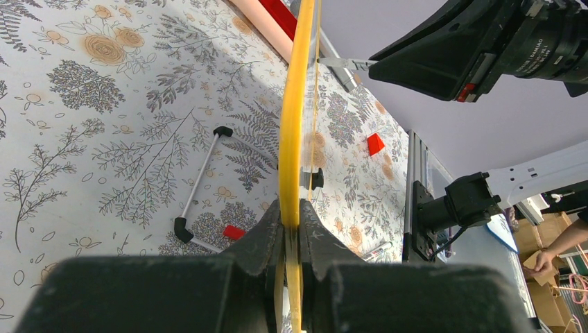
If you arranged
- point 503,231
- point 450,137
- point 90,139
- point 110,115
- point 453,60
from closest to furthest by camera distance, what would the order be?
point 453,60, point 90,139, point 110,115, point 450,137, point 503,231

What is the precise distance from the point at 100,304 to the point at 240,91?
1.424ft

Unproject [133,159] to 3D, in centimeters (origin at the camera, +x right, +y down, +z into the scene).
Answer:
(-15.8, -1.0, 28.9)

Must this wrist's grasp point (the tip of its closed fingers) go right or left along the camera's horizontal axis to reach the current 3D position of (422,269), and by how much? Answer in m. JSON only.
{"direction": "right", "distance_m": 0.016}

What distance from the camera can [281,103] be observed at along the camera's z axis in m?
0.495

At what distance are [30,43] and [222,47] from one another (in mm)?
240

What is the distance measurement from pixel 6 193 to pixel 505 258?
1.103 metres

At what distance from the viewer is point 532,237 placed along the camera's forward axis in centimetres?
276.2

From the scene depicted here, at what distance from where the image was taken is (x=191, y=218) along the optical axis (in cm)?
30.1

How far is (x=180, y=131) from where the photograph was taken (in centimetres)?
33.9

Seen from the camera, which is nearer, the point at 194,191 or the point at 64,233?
the point at 64,233

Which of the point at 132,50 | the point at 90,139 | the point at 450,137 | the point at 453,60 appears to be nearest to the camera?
the point at 453,60

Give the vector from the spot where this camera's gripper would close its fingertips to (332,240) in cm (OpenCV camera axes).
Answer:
(1.4, 0.3, -5.8)

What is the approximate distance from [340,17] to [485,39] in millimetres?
554

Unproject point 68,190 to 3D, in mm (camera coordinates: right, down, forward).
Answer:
(-186, 17, 242)

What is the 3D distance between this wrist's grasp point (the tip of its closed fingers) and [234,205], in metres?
0.206

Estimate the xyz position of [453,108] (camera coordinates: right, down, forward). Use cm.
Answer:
(42.2, -16.3, 78.8)

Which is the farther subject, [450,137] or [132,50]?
[450,137]

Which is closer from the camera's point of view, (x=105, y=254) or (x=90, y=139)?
(x=105, y=254)

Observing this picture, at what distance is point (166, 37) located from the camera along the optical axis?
39.0 cm

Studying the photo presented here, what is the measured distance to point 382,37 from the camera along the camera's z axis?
28.20 inches

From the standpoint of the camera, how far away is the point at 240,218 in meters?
0.340

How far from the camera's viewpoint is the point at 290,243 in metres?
0.111

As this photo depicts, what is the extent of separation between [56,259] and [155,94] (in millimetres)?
195

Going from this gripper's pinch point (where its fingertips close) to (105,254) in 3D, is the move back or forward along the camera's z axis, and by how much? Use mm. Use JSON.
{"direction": "forward", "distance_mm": 90}

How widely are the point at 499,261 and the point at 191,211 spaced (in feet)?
2.938

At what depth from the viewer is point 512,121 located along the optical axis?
764 millimetres
